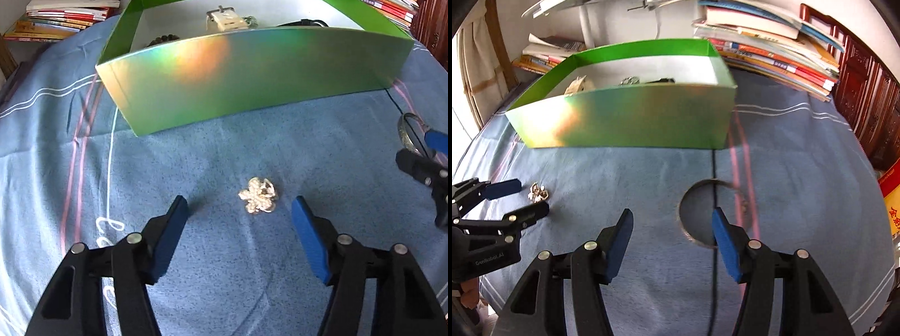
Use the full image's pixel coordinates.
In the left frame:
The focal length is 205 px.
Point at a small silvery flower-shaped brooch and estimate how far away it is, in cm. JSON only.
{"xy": [259, 200], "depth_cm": 12.4}
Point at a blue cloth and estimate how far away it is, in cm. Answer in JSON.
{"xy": [205, 152], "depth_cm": 14.5}
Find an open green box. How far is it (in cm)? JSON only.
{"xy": [255, 78], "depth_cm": 13.4}
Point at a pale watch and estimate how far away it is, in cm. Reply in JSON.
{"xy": [225, 20], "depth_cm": 14.2}
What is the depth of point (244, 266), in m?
0.105
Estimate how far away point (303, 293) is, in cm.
9.4
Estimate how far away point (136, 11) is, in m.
0.179
